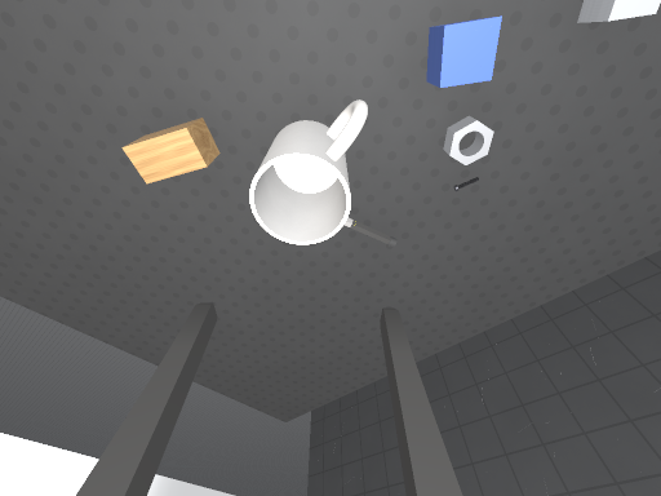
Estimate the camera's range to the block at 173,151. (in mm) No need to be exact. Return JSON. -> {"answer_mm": 227}
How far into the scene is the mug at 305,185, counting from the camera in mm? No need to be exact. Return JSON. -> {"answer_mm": 276}
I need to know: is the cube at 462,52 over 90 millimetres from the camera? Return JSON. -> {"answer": true}
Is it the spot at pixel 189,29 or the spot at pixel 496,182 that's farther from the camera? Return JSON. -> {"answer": "spot at pixel 496,182"}
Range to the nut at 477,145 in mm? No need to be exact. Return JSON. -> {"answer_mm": 250}
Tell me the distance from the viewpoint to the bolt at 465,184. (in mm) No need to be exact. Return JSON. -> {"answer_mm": 275}
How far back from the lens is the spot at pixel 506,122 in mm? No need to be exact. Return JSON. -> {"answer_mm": 247}
